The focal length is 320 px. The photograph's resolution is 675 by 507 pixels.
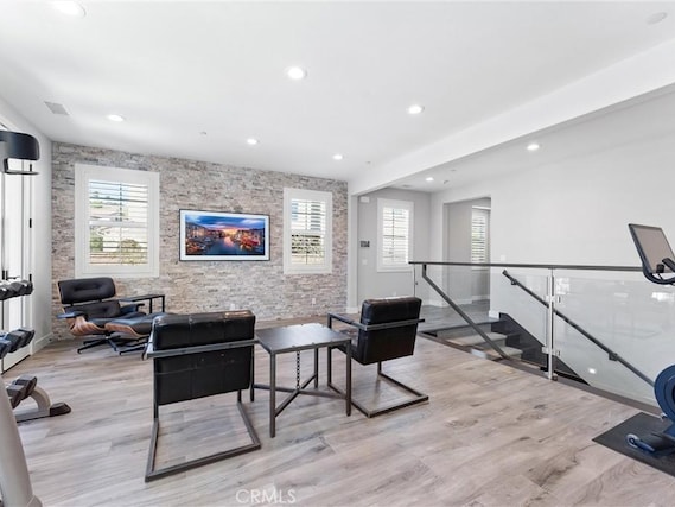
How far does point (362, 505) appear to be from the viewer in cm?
168

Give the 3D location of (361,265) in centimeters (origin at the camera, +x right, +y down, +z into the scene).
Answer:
(52, 26, 710)

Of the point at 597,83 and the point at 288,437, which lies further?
the point at 597,83

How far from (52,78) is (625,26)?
15.1 ft

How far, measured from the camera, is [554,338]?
3.49 metres

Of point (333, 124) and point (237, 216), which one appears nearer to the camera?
point (333, 124)

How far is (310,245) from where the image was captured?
6581 mm

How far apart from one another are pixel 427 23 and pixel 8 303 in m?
5.08

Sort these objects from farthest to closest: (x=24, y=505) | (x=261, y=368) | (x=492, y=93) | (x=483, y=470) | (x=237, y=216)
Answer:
1. (x=237, y=216)
2. (x=261, y=368)
3. (x=492, y=93)
4. (x=483, y=470)
5. (x=24, y=505)

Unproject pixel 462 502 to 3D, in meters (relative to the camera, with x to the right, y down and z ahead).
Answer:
(0.66, 1.32, 1.71)

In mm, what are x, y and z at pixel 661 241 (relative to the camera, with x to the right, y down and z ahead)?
(2230, -81, 2214)

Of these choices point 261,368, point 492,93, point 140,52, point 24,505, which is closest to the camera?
point 24,505

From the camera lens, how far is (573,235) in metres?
5.16

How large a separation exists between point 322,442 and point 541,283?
3.07 meters

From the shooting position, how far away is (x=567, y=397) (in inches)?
116

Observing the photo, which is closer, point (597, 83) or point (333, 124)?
point (597, 83)

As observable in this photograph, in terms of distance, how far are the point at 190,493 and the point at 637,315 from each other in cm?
424

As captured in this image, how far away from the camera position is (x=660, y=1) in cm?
196

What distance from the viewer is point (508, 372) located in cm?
356

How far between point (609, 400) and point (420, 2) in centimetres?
352

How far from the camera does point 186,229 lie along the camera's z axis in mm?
5495

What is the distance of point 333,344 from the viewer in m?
2.55

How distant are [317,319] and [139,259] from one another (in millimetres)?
3220
